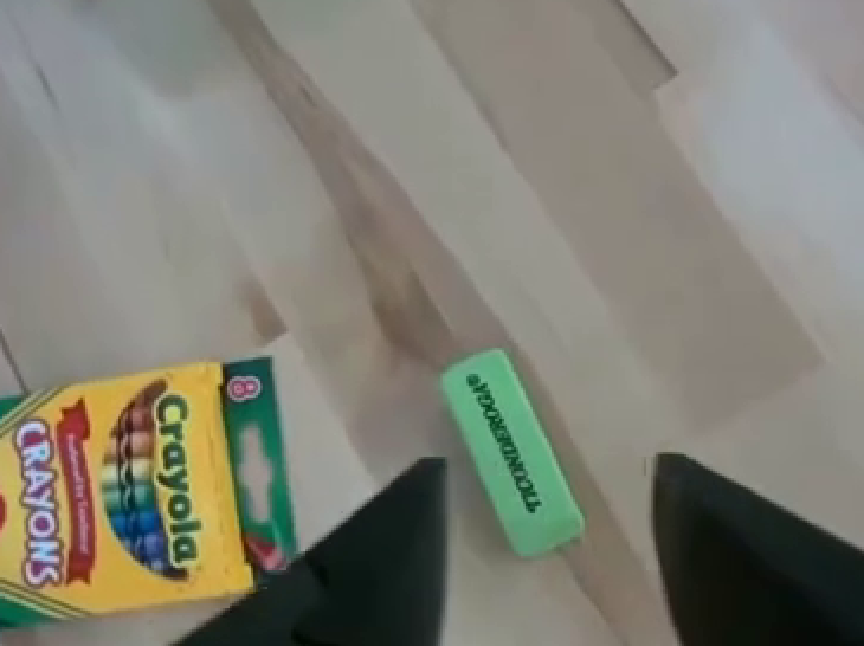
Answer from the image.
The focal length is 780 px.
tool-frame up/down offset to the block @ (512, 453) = 4 cm down
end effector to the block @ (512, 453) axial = 10 cm
